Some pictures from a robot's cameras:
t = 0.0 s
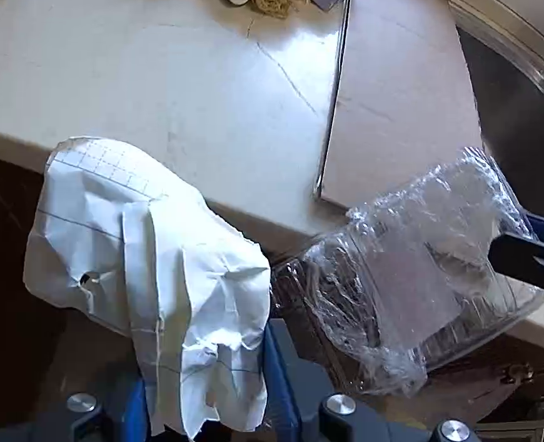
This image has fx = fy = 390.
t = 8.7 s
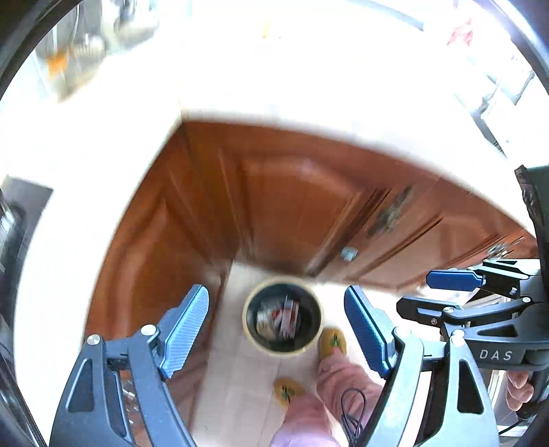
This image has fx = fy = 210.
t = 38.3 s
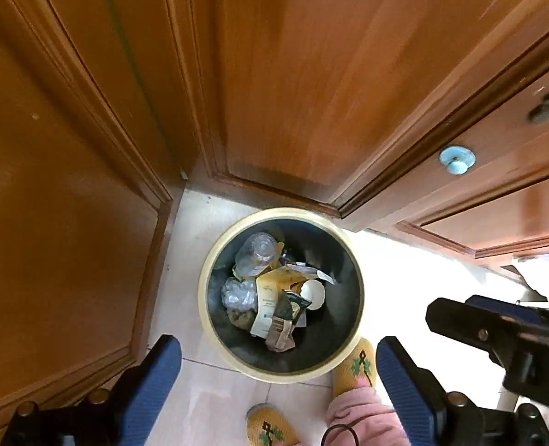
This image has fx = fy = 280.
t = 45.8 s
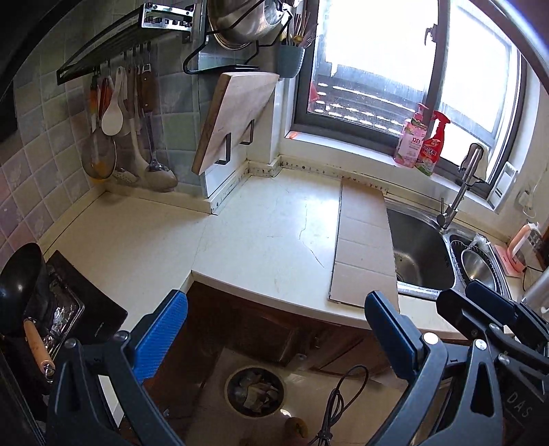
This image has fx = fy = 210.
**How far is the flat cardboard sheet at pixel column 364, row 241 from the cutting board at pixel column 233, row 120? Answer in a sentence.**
The cutting board at pixel column 233, row 120 lies at a distance from the flat cardboard sheet at pixel column 364, row 241 of about 42.7 cm.

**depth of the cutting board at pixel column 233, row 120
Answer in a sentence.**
The z-distance from the camera to the cutting board at pixel column 233, row 120 is 40.7 cm.

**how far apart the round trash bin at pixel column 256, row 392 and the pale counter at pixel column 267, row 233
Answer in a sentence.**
The straight-line distance between the round trash bin at pixel column 256, row 392 and the pale counter at pixel column 267, row 233 is 74.1 cm.

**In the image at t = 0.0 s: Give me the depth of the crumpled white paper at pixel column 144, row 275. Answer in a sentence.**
The z-distance from the camera to the crumpled white paper at pixel column 144, row 275 is 9.0 cm.

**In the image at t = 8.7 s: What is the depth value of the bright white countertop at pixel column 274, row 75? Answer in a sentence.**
The distance between the camera and the bright white countertop at pixel column 274, row 75 comes out to 16.6 cm.

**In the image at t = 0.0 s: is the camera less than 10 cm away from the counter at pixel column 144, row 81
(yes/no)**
no

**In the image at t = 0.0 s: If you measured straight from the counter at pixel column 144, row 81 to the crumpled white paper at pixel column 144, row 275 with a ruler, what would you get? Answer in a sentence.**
Between the counter at pixel column 144, row 81 and the crumpled white paper at pixel column 144, row 275, the distance is 18.0 cm.

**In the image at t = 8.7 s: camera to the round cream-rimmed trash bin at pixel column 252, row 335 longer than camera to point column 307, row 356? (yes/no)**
no

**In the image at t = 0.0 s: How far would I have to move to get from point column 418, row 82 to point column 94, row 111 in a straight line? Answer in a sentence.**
Measured point to point, point column 418, row 82 and point column 94, row 111 are 26.4 cm apart.

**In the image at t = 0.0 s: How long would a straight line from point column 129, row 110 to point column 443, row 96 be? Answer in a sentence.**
Measured in 3D, the distance from point column 129, row 110 to point column 443, row 96 is 26.5 cm.

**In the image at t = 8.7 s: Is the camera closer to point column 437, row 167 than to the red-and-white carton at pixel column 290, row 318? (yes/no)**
yes

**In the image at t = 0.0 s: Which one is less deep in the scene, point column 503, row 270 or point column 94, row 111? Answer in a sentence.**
In the comparison between point column 503, row 270 and point column 94, row 111, the closer to the camera is point column 503, row 270.

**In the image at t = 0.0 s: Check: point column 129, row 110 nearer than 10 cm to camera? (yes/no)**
no

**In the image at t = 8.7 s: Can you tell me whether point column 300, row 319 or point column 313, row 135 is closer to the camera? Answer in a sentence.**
The nearer to the camera, of point column 300, row 319 and point column 313, row 135, is point column 313, row 135.

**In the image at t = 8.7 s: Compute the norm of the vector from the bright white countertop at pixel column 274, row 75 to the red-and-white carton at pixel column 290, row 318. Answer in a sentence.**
The estimated distance from the red-and-white carton at pixel column 290, row 318 to the bright white countertop at pixel column 274, row 75 is 72.8 cm.

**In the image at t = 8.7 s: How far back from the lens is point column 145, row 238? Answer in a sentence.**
From where the picture was taken, point column 145, row 238 is about 23.5 cm away.

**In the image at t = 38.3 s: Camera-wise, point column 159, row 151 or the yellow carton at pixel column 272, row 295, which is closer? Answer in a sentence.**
Comparing how far point column 159, row 151 and the yellow carton at pixel column 272, row 295 are from the camera, the nearer is point column 159, row 151.

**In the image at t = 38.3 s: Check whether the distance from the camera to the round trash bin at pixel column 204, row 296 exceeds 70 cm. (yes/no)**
no

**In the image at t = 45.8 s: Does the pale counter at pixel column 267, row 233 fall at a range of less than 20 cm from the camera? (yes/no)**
no

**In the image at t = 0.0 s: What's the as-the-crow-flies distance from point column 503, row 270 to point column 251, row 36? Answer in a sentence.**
The vector from point column 503, row 270 to point column 251, row 36 has a length of 24.5 cm.

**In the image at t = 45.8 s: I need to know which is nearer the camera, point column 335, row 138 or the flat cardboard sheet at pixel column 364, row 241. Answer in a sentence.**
Between the flat cardboard sheet at pixel column 364, row 241 and point column 335, row 138, the nearer to the camera turns out to be the flat cardboard sheet at pixel column 364, row 241.

